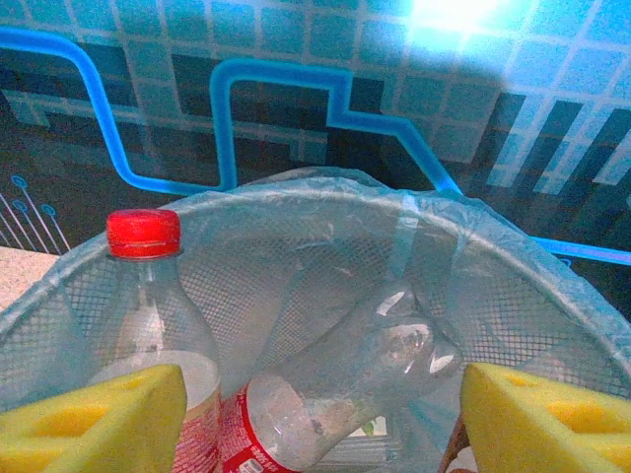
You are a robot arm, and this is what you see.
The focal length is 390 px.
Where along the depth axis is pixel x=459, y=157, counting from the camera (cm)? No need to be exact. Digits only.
34
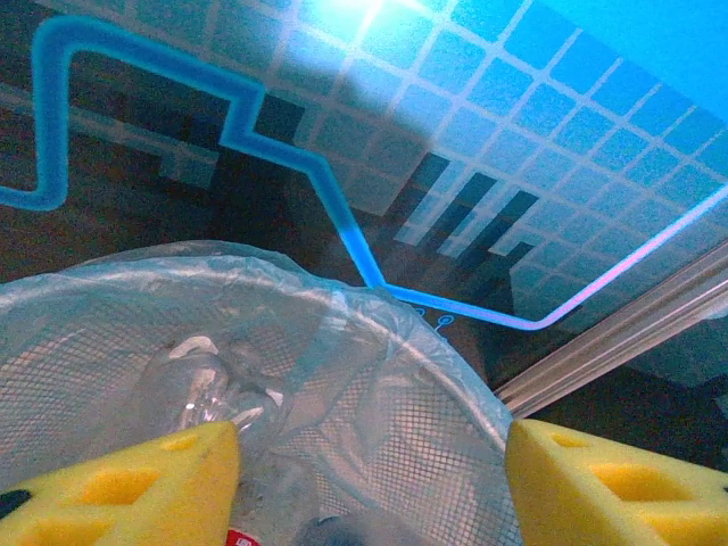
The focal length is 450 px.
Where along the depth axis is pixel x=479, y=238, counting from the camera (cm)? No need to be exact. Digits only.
38
